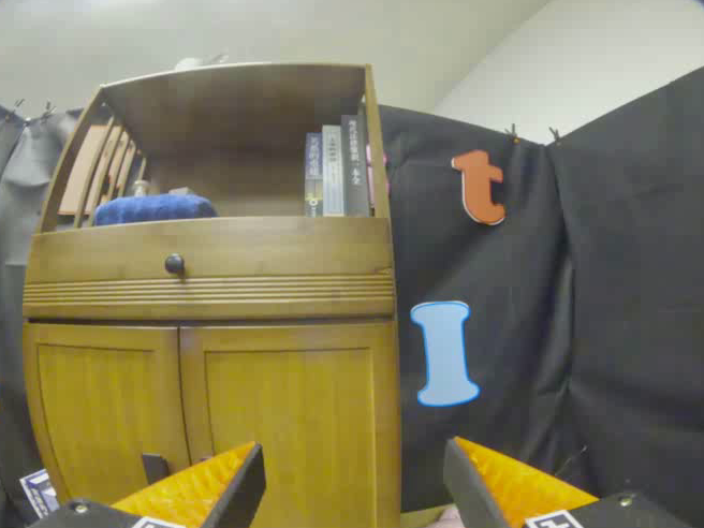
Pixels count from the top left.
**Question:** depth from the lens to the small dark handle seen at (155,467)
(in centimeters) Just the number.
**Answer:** 29.2

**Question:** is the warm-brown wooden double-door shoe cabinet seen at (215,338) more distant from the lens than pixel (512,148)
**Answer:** No.

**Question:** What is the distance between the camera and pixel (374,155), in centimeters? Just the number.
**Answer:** 53.2

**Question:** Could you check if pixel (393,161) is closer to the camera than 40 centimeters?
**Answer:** No.

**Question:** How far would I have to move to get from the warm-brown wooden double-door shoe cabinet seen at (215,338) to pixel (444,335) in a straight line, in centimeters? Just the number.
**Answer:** 61.5

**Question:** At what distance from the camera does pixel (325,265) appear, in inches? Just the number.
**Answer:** 17.3

